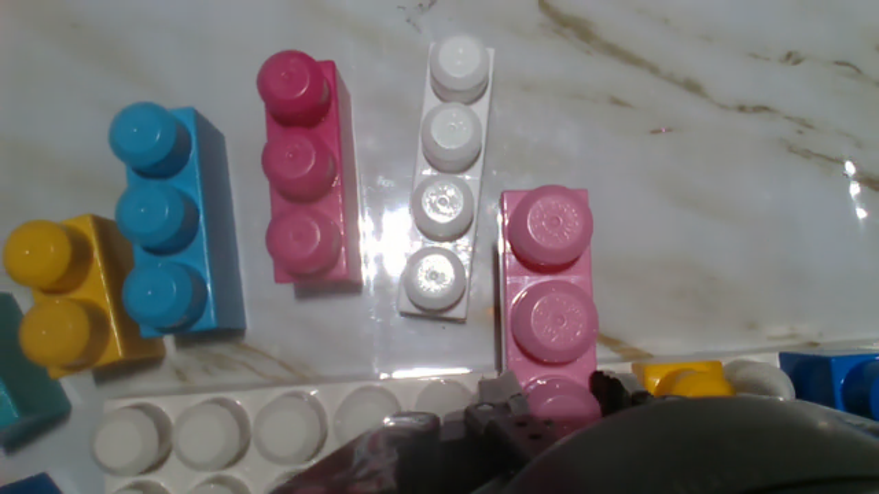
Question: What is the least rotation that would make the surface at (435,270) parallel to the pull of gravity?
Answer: approx. 86°

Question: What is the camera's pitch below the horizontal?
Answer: approx. 82°

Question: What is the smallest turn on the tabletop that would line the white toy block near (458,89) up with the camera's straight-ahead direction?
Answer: approx. 9°

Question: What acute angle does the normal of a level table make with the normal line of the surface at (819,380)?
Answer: approx. 88°

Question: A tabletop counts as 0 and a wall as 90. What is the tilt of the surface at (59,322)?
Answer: approx. 16°

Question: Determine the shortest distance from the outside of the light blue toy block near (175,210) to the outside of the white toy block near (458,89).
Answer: approx. 7.0 centimetres

